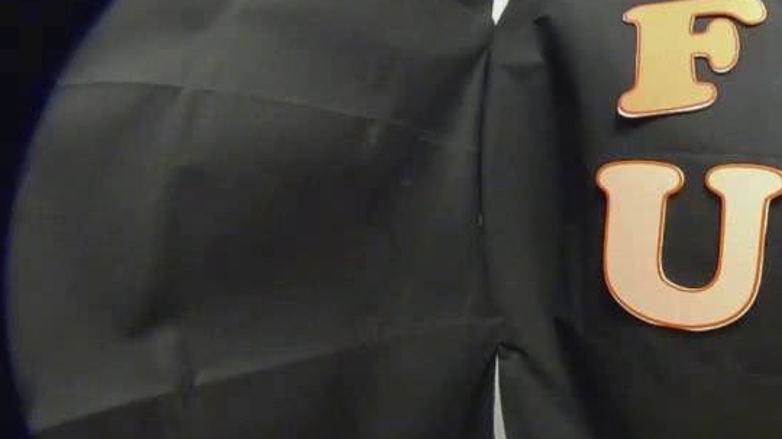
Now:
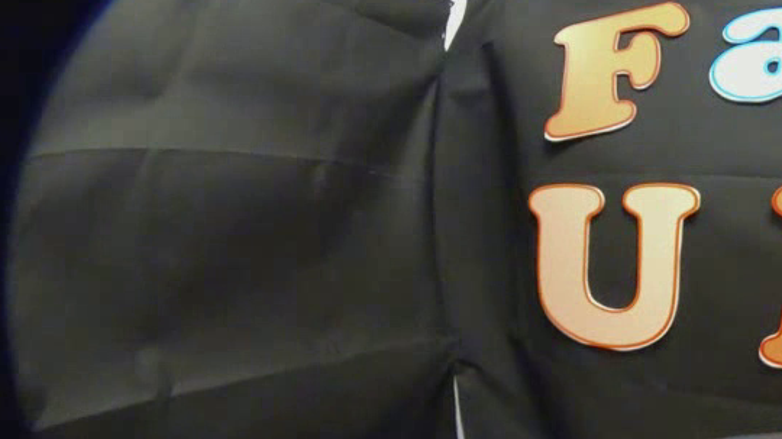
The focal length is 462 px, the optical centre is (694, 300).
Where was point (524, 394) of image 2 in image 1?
[573, 379]
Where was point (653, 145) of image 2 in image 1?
[733, 128]
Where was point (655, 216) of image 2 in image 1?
[740, 196]
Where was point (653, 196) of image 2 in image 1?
[739, 177]
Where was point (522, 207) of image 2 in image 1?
[585, 184]
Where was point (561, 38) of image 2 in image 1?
[631, 17]
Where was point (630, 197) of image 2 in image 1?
[714, 177]
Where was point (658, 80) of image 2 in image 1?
[737, 65]
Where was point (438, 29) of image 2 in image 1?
[486, 1]
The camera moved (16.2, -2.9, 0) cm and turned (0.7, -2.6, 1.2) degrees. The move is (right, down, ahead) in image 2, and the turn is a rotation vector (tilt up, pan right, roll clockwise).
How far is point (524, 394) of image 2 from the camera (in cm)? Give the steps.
In image 1: (573, 379)
Lens distortion: too large to triangulate
Depth ≈ 94.5 cm
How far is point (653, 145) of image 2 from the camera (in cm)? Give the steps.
In image 1: (733, 128)
Lens distortion: too large to triangulate
Depth ≈ 72.3 cm
